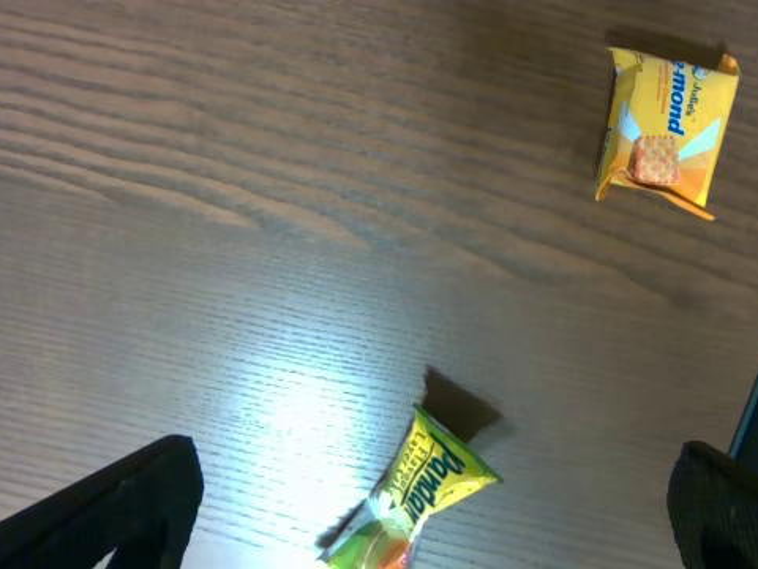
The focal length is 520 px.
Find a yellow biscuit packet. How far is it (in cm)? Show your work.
Position in the image: (675, 95)
Opposite edges: (660, 194), (675, 62)
Size in the image = √((675 - 660)² + (194 - 62)²) = 133 px
Actual size ≈ 5.9 cm
Distance from the camera = focal length · actual size / size in the image = 520 · 5.9 / 133 = 23.1 cm
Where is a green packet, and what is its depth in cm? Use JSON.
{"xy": [439, 473], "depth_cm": 24.7}
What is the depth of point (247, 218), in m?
0.26
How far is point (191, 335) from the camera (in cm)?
27.1
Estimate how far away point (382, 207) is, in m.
0.26
